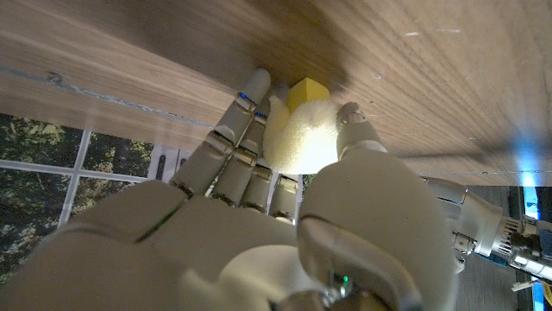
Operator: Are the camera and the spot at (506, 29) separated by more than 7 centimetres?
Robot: yes
